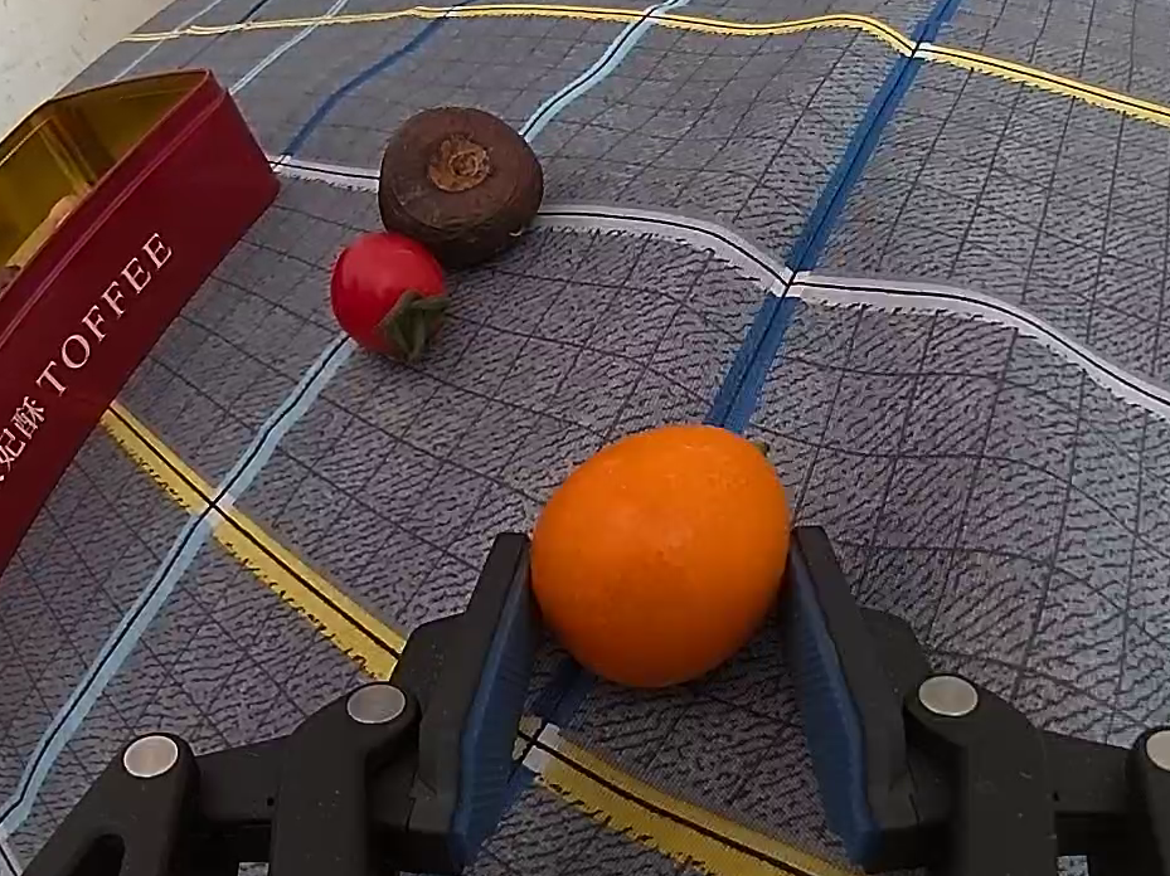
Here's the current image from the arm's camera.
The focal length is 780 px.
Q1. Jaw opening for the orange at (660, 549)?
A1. about 40 mm

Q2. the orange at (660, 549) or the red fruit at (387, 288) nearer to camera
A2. the orange

